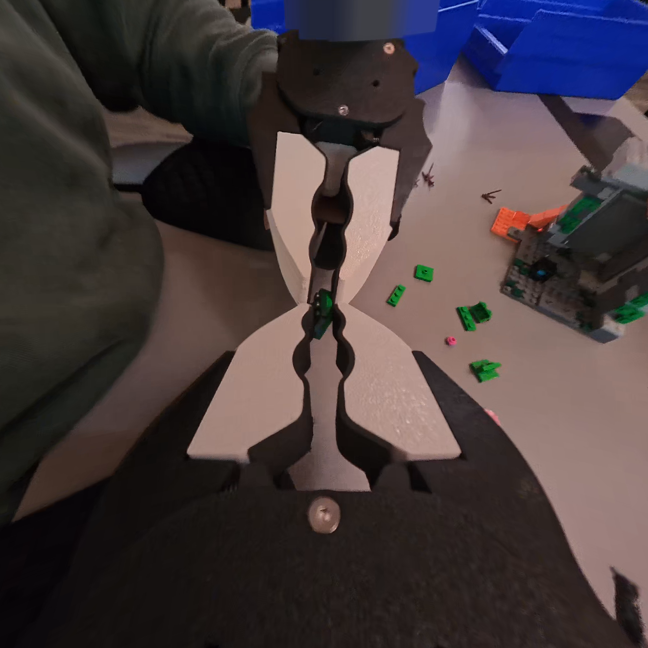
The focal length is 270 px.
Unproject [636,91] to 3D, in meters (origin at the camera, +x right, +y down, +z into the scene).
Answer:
(2.875, -2.136, 2.502)

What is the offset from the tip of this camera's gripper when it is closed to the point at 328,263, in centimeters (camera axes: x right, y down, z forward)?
(0.4, -4.8, 10.8)

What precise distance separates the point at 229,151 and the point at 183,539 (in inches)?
13.88

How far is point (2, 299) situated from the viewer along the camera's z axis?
0.127 meters

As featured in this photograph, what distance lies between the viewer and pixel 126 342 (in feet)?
0.596

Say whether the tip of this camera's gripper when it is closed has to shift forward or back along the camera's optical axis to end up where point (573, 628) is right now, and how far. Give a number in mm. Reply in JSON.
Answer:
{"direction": "back", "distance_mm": 106}

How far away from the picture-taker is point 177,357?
203 mm

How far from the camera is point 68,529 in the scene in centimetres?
13.5

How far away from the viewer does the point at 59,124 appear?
17.0 cm

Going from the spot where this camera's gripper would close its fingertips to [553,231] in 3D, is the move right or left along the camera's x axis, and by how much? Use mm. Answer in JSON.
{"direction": "right", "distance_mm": 242}

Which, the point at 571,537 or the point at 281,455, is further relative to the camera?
the point at 571,537

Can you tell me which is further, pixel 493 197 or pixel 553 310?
pixel 493 197

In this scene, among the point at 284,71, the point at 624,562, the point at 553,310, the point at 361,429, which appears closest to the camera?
the point at 361,429

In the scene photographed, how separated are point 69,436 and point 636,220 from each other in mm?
478

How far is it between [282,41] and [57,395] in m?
0.230

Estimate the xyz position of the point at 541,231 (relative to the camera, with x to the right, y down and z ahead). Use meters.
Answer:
(0.245, -0.104, 0.306)

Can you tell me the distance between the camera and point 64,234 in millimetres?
159

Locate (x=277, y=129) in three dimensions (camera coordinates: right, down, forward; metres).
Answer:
(-0.024, -0.101, 0.141)

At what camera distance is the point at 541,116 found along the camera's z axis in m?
0.463

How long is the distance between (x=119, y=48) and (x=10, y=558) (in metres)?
0.379

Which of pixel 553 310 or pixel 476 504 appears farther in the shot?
pixel 553 310

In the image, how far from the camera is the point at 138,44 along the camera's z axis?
246 mm

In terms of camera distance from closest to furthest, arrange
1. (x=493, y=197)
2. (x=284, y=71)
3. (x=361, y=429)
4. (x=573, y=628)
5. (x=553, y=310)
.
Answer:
1. (x=573, y=628)
2. (x=361, y=429)
3. (x=284, y=71)
4. (x=553, y=310)
5. (x=493, y=197)

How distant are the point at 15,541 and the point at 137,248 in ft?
0.611

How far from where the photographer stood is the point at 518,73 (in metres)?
0.474

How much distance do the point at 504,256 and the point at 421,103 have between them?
20.3 cm

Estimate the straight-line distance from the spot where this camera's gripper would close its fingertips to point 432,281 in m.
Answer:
0.161
